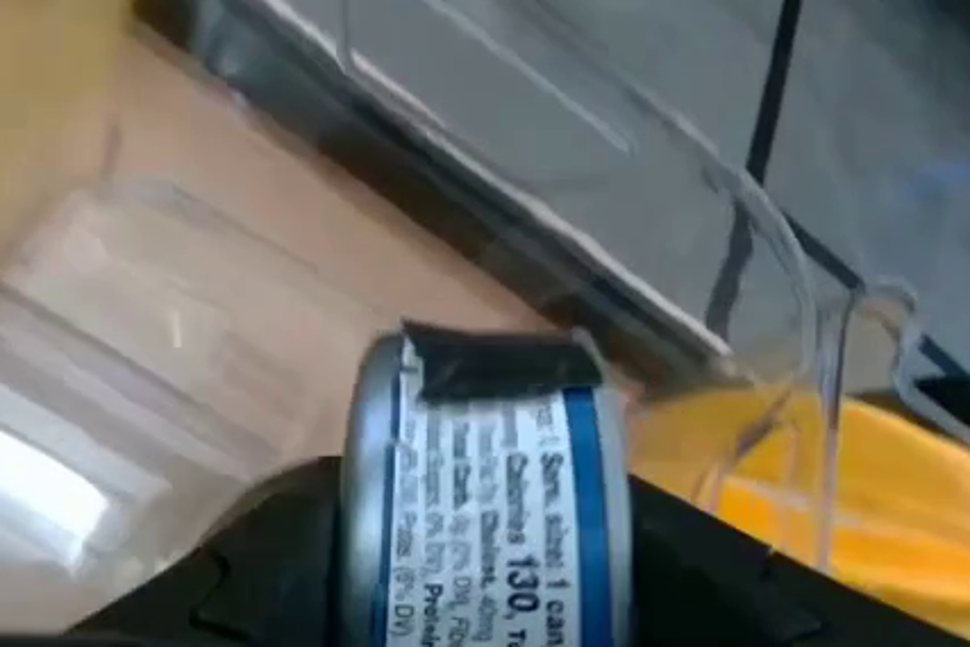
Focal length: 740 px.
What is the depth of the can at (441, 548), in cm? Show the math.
Real size ≈ 3.0 cm
Edge pixels: (339, 548), (630, 548)
Size in pixels = 630 − 339 = 291 px
Distance = focal length × real size / size in pixels = 740 × 3.0 / 291 = 7.6 cm
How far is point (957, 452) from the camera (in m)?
0.175
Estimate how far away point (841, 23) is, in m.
2.391
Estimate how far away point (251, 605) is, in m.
0.063
